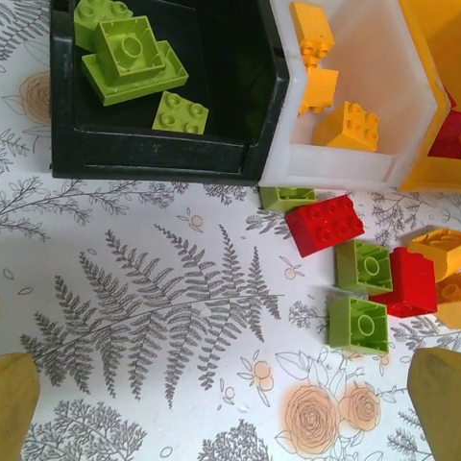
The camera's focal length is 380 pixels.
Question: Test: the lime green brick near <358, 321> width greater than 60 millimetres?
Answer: Nope

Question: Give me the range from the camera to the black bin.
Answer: 253 millimetres

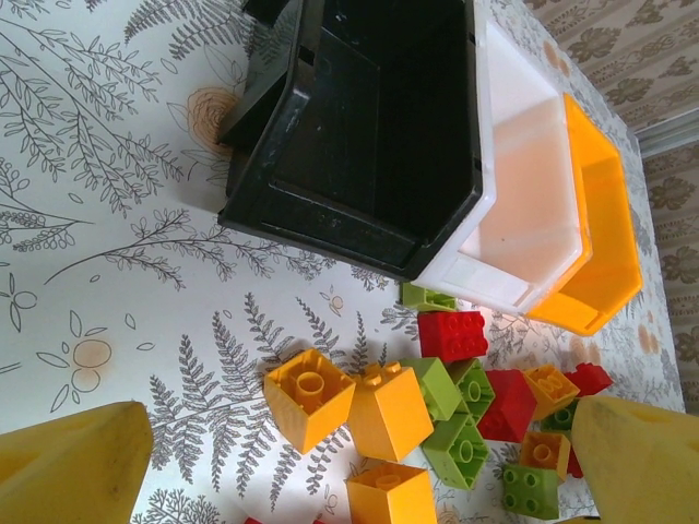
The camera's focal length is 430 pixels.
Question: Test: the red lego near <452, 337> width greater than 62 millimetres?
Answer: Nope

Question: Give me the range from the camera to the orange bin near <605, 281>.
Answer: 388 millimetres

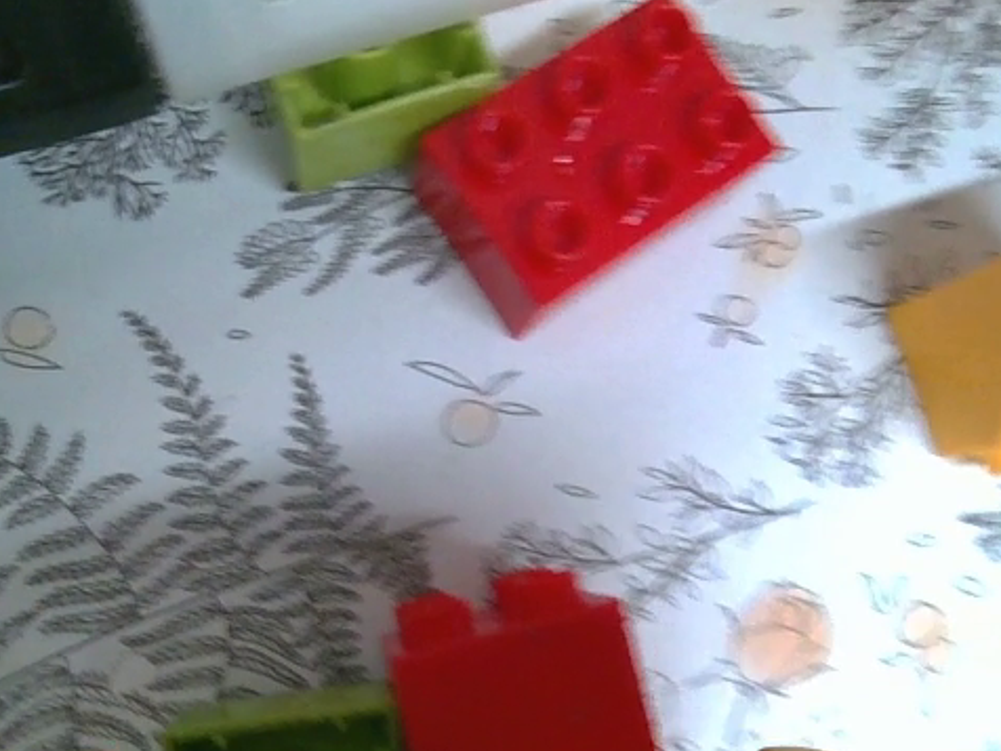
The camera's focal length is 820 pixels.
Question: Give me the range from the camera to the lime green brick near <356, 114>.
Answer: 117 millimetres

